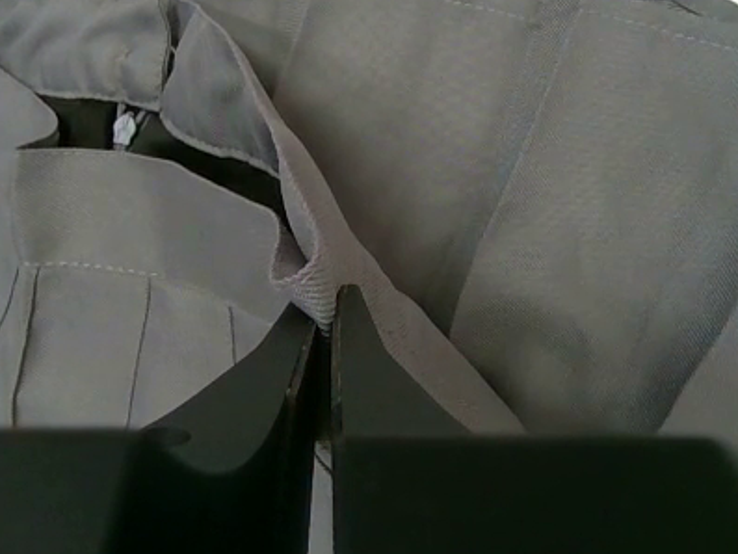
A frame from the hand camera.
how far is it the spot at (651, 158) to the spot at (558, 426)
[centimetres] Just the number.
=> 8.9
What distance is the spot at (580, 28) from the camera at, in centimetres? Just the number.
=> 23.3
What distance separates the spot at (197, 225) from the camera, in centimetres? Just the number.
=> 26.3
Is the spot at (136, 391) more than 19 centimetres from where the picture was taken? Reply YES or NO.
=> YES
